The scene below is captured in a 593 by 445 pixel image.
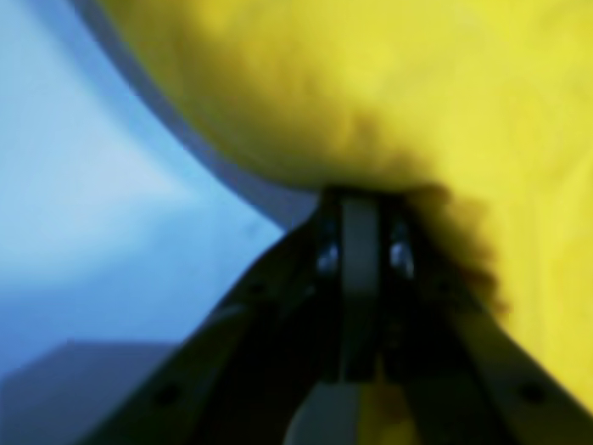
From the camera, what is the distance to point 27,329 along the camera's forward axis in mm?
109

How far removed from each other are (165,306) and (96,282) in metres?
0.016

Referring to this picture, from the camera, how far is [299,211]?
0.115 m

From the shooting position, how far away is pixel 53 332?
110 millimetres

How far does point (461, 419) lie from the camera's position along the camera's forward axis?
67 millimetres

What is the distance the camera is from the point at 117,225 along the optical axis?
0.111 m

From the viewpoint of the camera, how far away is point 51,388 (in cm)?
11.0

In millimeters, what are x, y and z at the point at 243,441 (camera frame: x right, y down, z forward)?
(-8, 35, 74)

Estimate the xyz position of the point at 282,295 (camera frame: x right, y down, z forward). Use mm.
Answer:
(-2, 14, 86)

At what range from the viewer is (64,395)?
0.110m

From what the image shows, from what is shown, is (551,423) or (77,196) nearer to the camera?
(551,423)

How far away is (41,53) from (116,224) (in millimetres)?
40

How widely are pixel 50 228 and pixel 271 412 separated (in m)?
0.065

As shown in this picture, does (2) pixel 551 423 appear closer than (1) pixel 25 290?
Yes

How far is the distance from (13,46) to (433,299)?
103 millimetres

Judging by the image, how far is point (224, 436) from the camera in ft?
0.221

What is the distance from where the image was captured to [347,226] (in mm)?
95

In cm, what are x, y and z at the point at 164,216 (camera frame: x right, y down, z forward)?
(-3.0, -0.1, 11.2)

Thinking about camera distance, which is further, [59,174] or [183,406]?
[59,174]

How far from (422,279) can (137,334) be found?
6.7 centimetres

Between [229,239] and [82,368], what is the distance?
44mm
